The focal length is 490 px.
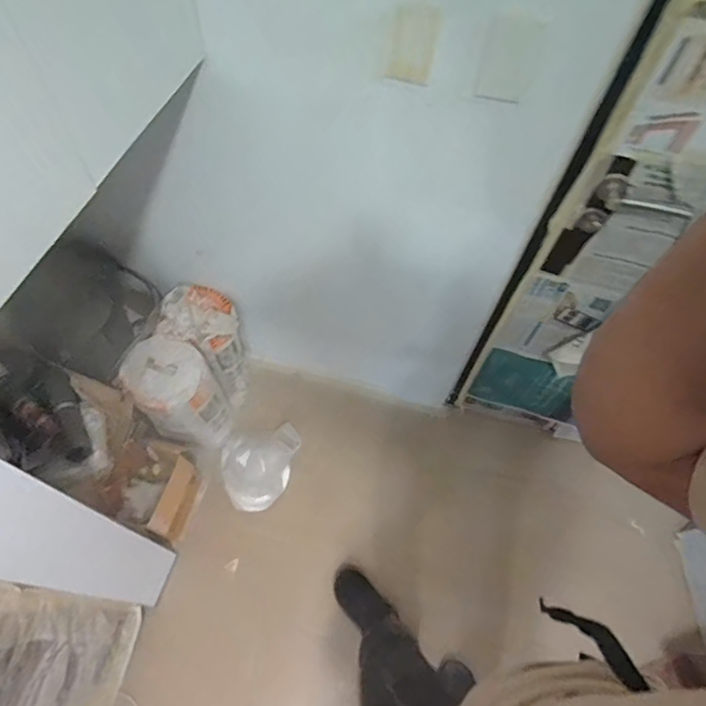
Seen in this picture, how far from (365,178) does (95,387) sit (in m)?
0.911

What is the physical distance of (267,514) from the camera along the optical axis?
1.572 metres

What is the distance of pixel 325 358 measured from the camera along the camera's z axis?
5.950 feet

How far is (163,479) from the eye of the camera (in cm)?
153.1

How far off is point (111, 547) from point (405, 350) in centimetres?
105.9

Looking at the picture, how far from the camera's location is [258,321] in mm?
1741

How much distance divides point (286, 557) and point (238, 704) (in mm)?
395

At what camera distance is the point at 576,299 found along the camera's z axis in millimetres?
1180

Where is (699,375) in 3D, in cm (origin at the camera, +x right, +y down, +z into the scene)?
(13.8, 0.9, 19.6)

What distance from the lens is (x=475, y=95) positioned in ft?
2.743

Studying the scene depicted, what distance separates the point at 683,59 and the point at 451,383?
1.186m

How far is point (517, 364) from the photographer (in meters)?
1.471

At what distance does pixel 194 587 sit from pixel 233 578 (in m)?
0.113

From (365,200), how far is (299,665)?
132.8 cm

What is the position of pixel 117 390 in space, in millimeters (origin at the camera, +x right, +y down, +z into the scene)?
(-675, 107, 1408)

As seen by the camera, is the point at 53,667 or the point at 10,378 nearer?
the point at 53,667

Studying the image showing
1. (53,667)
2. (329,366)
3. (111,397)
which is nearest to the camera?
(53,667)

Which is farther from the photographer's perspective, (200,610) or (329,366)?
(329,366)

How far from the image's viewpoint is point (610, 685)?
0.512 meters

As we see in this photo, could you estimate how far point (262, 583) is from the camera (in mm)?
1510

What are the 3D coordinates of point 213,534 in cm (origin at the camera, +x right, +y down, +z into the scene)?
(-43.6, 56.6, 153.0)

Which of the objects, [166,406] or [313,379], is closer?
[166,406]

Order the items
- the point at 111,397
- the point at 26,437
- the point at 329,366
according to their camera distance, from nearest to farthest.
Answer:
1. the point at 26,437
2. the point at 111,397
3. the point at 329,366
